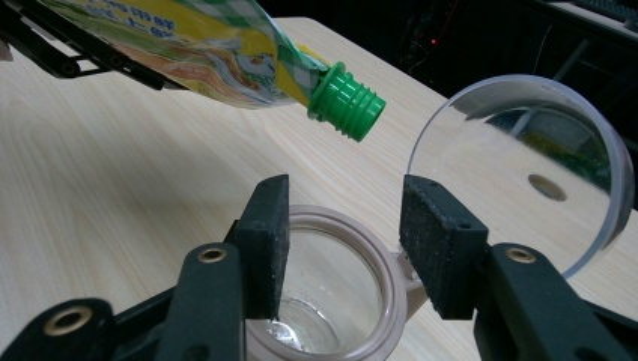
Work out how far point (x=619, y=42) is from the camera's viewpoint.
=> Approximately 981 mm.
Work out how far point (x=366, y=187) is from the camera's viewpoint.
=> Approximately 334 mm.
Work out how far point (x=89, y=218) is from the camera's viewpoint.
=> Approximately 233 mm.
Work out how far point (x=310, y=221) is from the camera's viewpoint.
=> Approximately 162 mm.
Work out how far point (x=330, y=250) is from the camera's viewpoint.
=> Approximately 266 mm.
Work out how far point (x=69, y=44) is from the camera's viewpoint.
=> Approximately 167 mm.
